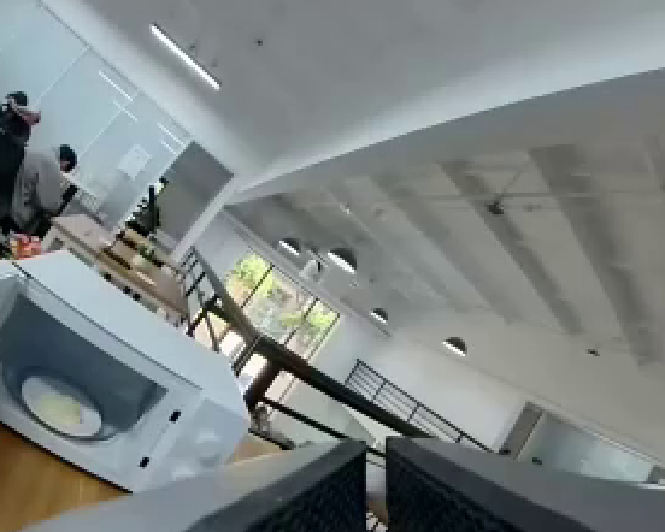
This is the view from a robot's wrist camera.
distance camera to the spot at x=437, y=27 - 255 cm
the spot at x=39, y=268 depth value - 51 cm
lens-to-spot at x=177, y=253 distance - 551 cm
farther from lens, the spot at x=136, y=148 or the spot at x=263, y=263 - The spot at x=263, y=263
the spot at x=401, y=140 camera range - 170 cm
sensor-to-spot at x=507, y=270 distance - 489 cm
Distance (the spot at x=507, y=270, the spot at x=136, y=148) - 573 cm
